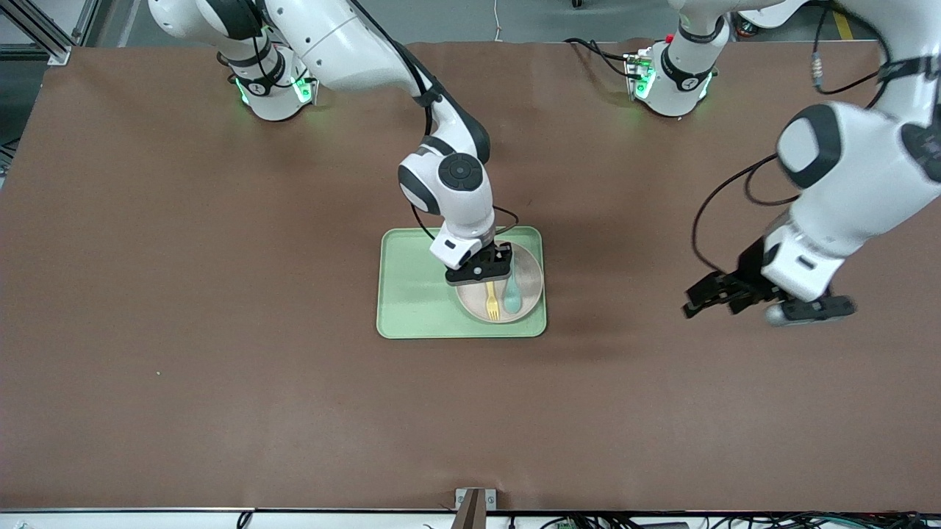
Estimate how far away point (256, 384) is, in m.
1.059
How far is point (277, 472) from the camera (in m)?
0.993
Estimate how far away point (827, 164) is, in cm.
54.1
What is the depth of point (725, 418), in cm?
101.6
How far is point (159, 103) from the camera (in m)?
1.330
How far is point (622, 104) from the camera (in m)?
1.307
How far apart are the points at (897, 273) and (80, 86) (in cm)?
215.6
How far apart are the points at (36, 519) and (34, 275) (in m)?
0.542
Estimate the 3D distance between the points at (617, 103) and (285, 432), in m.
1.152
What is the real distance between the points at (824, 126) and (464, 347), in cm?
75.5
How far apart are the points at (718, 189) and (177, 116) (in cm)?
143.3
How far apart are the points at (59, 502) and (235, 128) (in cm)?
92.5
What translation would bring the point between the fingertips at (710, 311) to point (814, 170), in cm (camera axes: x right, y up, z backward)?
1.2, 18.2, 21.6
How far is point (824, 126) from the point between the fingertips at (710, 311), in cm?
31.9
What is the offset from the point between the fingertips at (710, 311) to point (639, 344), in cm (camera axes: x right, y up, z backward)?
-0.7, -10.3, -30.5
